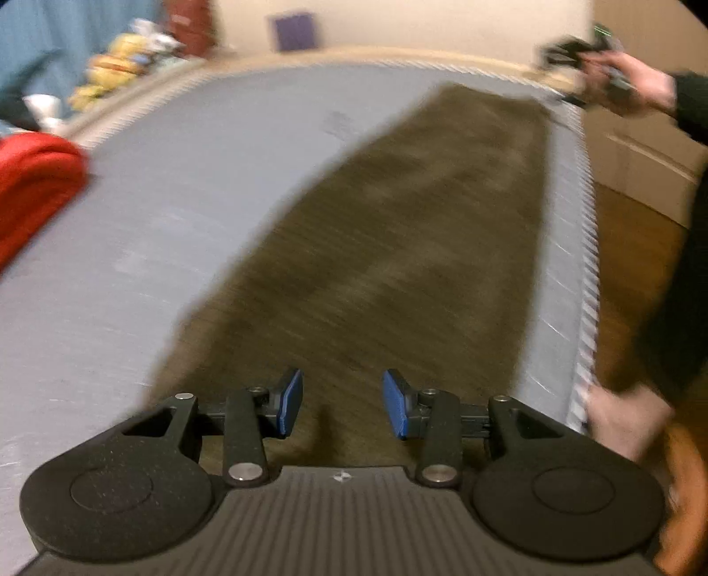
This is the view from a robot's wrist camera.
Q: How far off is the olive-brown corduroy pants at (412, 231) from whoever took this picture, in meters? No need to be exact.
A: It's 0.28 m away.
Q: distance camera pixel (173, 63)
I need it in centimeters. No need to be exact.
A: The camera is 107 cm from pixel (173, 63).
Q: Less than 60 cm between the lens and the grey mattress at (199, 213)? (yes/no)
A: Yes
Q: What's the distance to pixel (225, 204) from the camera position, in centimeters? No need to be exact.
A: That's 40 cm.
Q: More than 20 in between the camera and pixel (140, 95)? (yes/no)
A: Yes
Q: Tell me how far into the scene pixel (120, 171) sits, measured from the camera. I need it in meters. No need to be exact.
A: Its depth is about 0.60 m.
